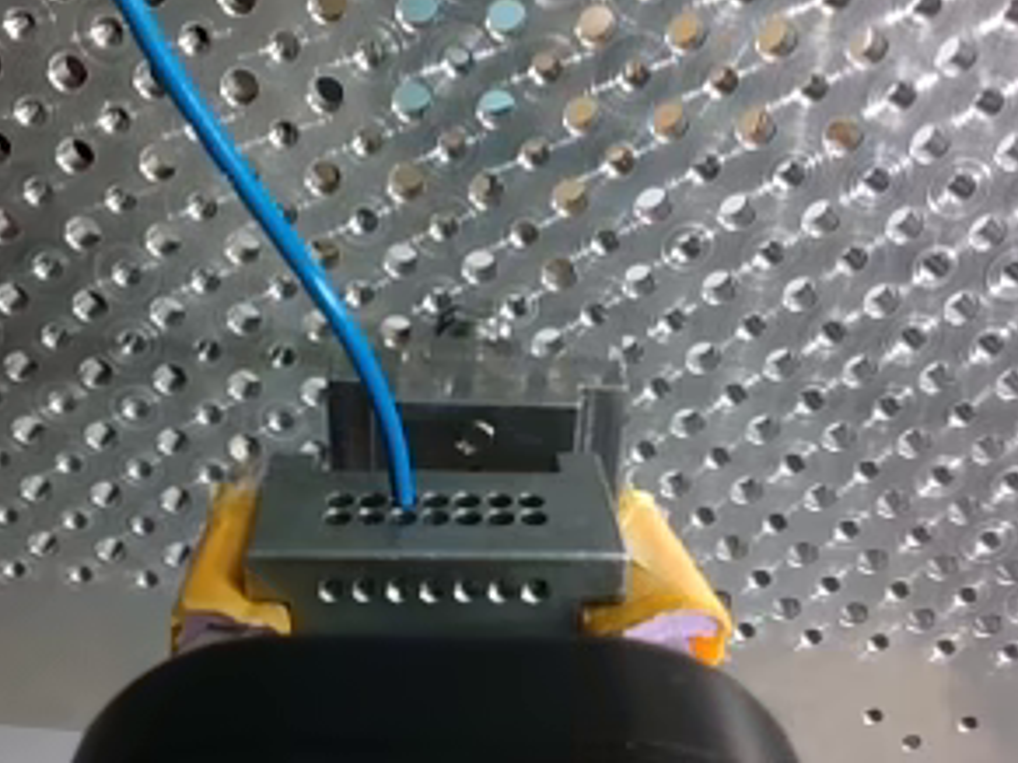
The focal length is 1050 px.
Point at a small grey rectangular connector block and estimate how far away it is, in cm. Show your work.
Location: (484, 561)
Edges: (250, 546), (624, 546)
Size in pixels = 624 - 250 = 374 px
Physical size ≈ 4.1 cm
Distance = focal length · physical size / size in pixels = 1050 · 4.1 / 374 = 11.5 cm
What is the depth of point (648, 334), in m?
0.273
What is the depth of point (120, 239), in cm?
26.7
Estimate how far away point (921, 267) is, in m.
0.262
